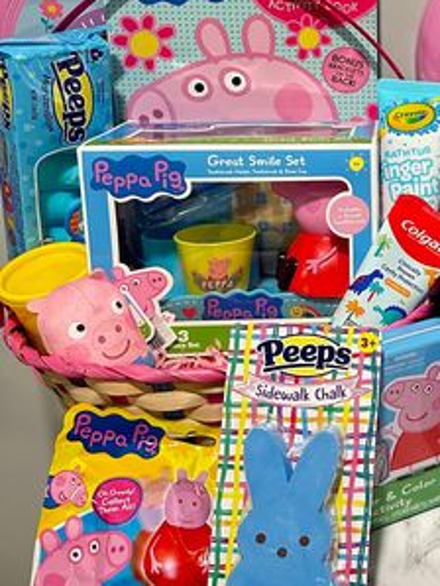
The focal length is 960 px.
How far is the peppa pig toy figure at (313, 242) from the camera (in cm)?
72.7
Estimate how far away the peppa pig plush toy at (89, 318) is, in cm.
64.0
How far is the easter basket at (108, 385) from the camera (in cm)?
63.7
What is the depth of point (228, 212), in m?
0.726
